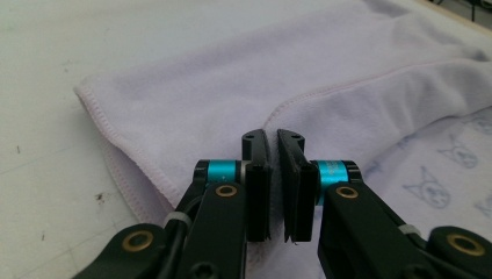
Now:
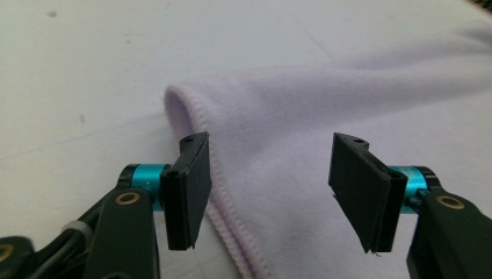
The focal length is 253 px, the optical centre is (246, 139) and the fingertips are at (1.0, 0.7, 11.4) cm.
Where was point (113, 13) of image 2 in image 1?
[51, 44]
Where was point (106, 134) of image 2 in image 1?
[43, 161]
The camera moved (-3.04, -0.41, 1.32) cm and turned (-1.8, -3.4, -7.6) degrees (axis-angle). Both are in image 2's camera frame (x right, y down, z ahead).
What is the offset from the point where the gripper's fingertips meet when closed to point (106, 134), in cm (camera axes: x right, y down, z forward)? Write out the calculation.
Same point in image 1: (43, 161)
Lens distortion: small
Corrected for the turn = (43, 161) rotated by (1.8, 3.4, 7.6) degrees = (66, 127)
Disparity in x = 66 - 106 = -40 px
Pixels from centre = 66 - 246 = -180 px
Depth = (focal length * move right - pixels from centre * move ahead) / disparity = (253 * (-3.04) - (-180) * 1.32) / (-40) = (-769.12 - (-237.6)) / (-40) = -531.52 / (-40) = 13.3 cm
Right of the camera = (x - centre x) * depth / focal length = (106 - 246) * 13.3 / 253 = -7.4 cm
Down from the camera = (y - centre y) * depth / focal length = (134 - 139) * 13.3 / 253 = -0.3 cm
From the fingertips = (right, down, depth) - fingertips = (-7.4, -0.3, 13.3) - (1.0, 0.7, 11.4) = (-8.4, -1.0, 1.9) cm
Between the fingers? no
